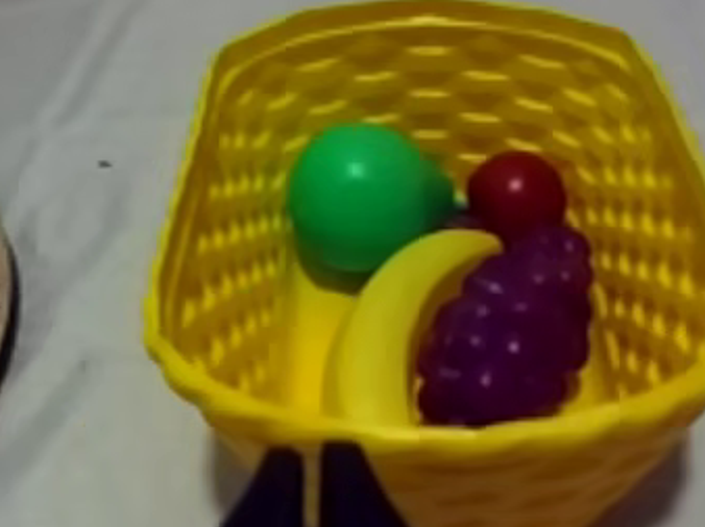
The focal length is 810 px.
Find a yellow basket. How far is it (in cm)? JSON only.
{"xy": [537, 467], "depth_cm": 21.1}
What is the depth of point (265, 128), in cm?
35.0
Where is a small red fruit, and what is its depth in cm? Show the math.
Location: (518, 192)
Opposite edges: (471, 211), (560, 177)
Size in the image = √((560 - 471)² + (211 - 177)²) = 95 px
Physical size ≈ 4.3 cm
Depth = focal length × physical size / size in the image = 810 × 4.3 / 95 = 36.7 cm
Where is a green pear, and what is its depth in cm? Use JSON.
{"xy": [359, 196], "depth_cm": 33.6}
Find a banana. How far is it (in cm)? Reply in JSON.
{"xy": [380, 321], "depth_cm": 31.2}
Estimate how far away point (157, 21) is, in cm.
57.5
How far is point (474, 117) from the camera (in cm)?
37.1
